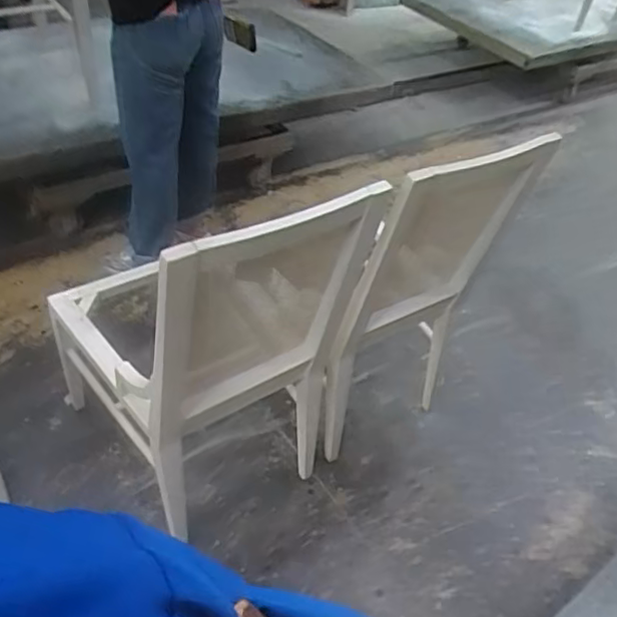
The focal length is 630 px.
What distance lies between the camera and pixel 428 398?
1.86 metres

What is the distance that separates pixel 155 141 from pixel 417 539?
126.2 centimetres

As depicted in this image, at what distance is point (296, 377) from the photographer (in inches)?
53.77

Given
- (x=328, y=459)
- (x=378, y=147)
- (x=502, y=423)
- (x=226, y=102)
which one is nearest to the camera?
(x=328, y=459)

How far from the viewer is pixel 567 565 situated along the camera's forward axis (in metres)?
1.61

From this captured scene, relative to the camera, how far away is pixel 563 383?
80.16 inches

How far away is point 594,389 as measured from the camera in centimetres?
203.2

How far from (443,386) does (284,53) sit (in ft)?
4.55

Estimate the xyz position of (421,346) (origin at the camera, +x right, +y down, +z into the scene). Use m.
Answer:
(0.364, 0.121, 2.025)

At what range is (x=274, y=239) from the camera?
96.3cm

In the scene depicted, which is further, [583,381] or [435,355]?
[583,381]

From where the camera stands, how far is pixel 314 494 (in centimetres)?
164.2

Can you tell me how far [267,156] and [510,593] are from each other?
1.70 meters

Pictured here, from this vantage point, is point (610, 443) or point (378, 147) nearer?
point (610, 443)

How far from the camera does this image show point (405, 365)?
6.514 feet

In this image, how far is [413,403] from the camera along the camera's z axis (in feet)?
6.19

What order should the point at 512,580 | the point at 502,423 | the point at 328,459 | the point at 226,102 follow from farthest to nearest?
the point at 226,102, the point at 502,423, the point at 328,459, the point at 512,580

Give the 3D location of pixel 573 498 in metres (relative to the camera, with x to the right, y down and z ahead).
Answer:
(0.735, 0.526, 1.739)

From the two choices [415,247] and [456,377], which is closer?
[415,247]

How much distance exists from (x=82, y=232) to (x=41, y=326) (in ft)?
1.16

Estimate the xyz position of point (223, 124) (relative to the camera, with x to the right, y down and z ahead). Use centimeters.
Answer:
(-30.1, -65.4, 223.1)

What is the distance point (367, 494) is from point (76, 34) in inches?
64.85

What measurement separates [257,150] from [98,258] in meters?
0.74
